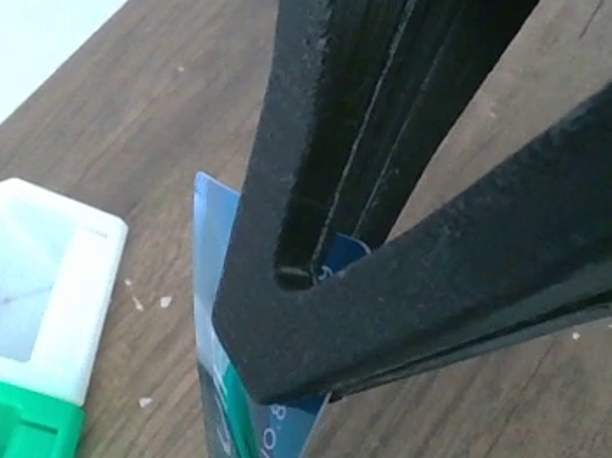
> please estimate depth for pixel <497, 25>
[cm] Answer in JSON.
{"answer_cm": 8.5}
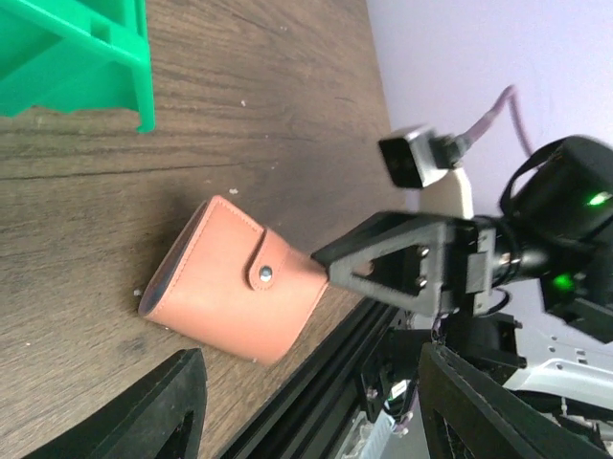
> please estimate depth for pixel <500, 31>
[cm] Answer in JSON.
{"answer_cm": 62.0}
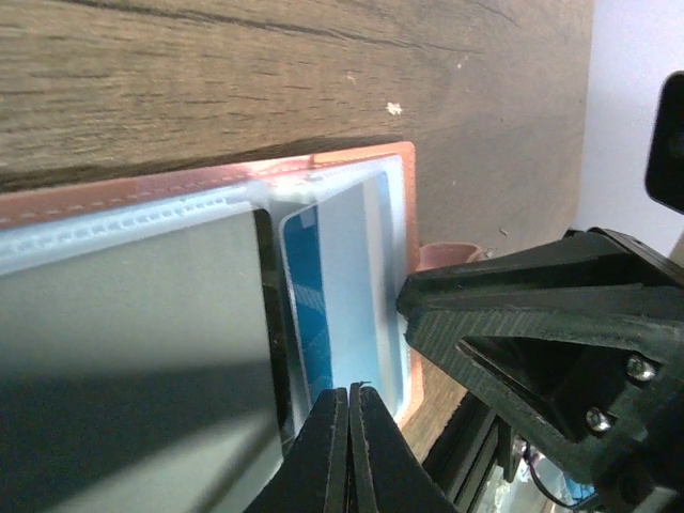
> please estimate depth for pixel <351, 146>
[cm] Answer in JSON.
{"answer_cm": 12.1}
